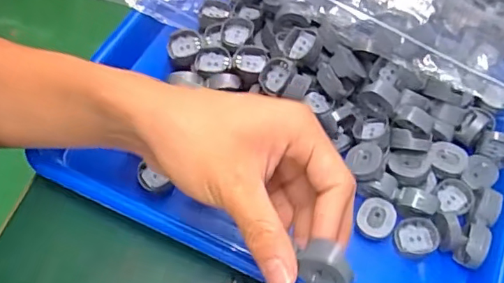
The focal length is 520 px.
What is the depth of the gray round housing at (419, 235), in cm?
35.9
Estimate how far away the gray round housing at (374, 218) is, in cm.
36.2
